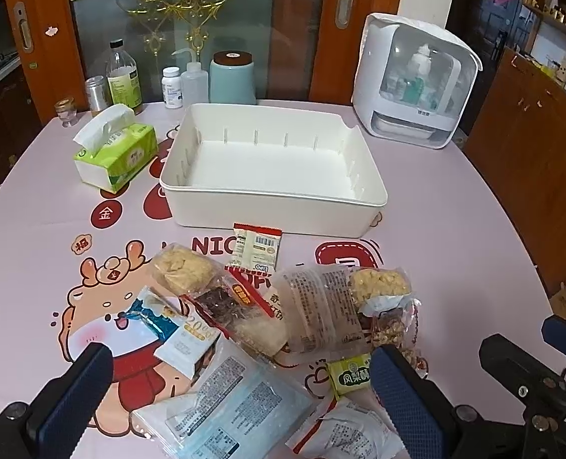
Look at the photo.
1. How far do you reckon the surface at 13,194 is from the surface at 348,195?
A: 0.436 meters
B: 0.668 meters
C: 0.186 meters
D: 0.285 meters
B: 0.668 meters
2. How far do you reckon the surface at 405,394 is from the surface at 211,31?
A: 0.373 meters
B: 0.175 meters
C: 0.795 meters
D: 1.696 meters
C: 0.795 meters
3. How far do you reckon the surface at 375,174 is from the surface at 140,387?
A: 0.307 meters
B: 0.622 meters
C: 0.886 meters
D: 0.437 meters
D: 0.437 meters
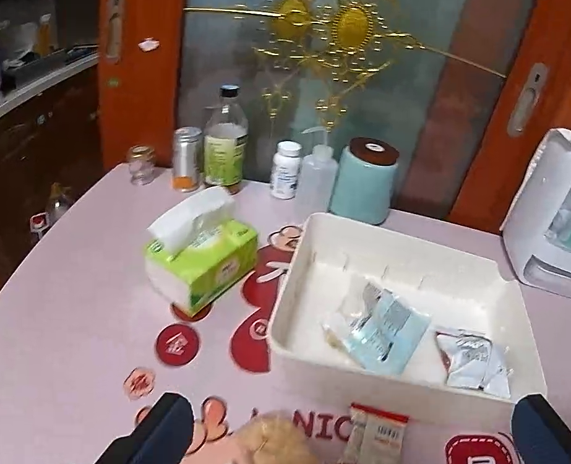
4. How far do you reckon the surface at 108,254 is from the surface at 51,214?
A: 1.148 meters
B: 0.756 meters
A: 1.148 meters
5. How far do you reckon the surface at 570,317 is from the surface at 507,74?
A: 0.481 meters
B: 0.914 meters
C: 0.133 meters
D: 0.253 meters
A: 0.481 meters
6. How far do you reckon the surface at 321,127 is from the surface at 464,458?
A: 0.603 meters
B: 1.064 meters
A: 0.603 meters
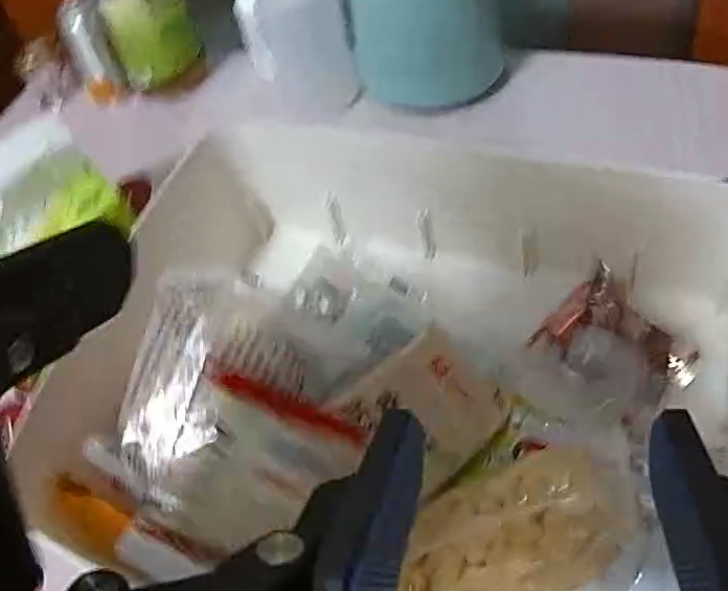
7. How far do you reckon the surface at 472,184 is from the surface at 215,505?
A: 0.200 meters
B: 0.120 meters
A: 0.200 meters
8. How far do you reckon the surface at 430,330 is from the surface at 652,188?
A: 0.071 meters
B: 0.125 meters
B: 0.125 meters
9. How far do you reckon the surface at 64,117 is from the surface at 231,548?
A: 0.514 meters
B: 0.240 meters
A: 0.514 meters
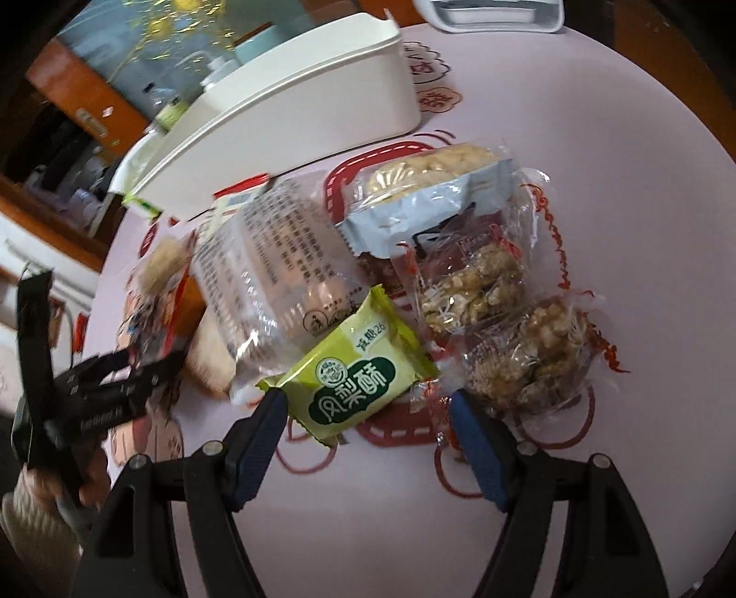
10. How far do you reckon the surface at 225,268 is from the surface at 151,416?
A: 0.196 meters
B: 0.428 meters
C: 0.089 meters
A: 0.196 meters
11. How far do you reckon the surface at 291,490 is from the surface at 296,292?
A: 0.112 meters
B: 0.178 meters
A: 0.112 meters
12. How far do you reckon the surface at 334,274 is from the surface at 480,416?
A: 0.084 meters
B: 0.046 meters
A: 0.084 meters
